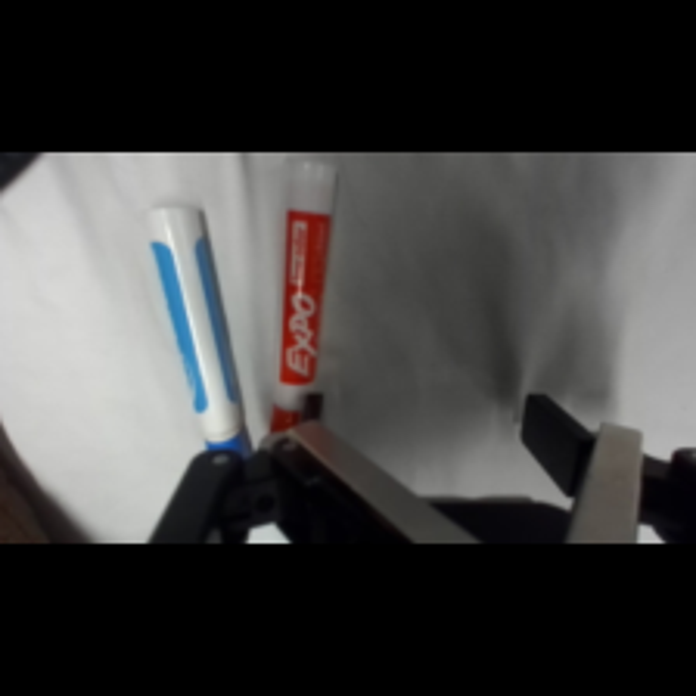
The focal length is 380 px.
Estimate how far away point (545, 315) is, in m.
0.151
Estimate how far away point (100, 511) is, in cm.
19.0
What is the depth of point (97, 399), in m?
0.170
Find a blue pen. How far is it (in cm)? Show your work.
Pixel: (178, 243)
Edges: (179, 337), (225, 327)
Size in pixels = sqrt((225 - 179)**2 + (337 - 327)**2) = 47 px
Real size ~ 1.9 cm
Distance = focal length * real size / size in pixels = 380 * 1.9 / 47 = 15.4 cm
